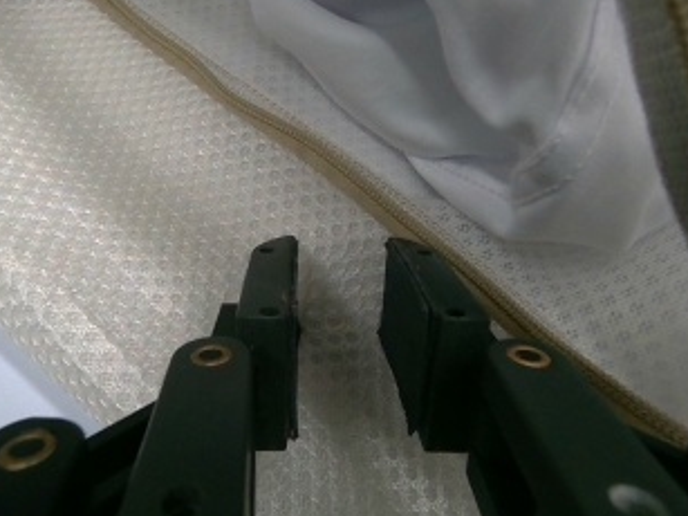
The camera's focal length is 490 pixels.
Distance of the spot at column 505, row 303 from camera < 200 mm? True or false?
true
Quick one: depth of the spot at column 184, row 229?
approximately 105 mm
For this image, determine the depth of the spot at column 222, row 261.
approximately 103 mm
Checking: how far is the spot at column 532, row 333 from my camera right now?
approximately 105 mm
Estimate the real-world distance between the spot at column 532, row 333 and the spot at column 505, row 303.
approximately 8 mm
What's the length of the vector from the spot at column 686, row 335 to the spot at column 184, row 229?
approximately 108 mm
